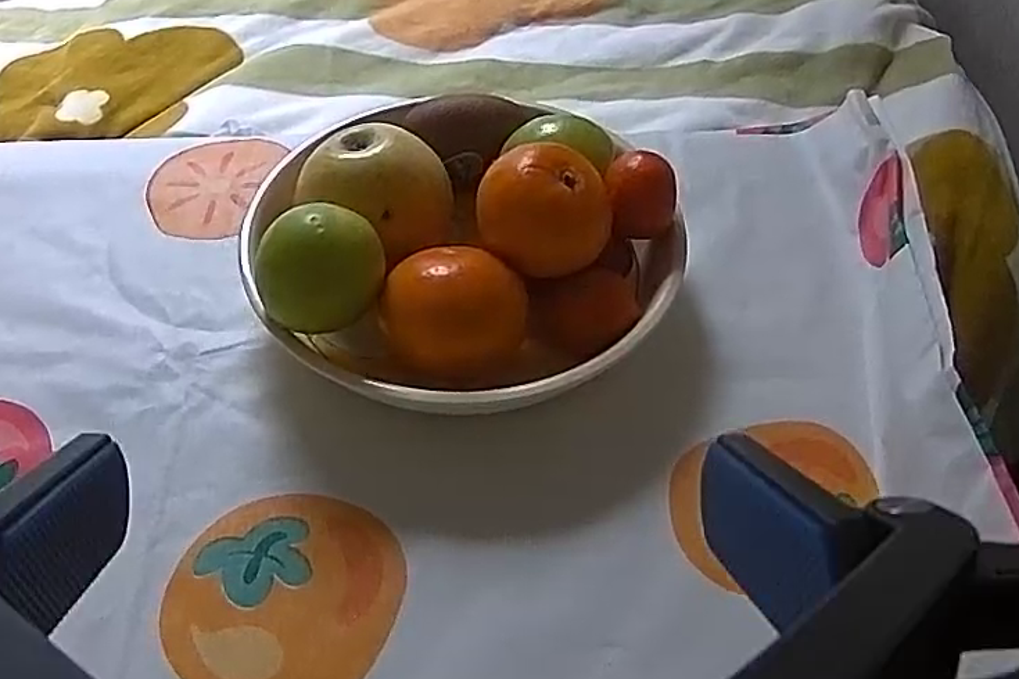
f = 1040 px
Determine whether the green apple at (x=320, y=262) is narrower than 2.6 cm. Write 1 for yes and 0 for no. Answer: 0
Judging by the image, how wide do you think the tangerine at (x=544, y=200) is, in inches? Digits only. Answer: 2.2
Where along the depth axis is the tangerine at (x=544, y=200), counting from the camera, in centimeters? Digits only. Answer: 41.8
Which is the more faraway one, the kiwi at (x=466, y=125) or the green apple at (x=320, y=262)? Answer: kiwi
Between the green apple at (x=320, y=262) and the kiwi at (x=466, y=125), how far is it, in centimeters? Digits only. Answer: 13.3
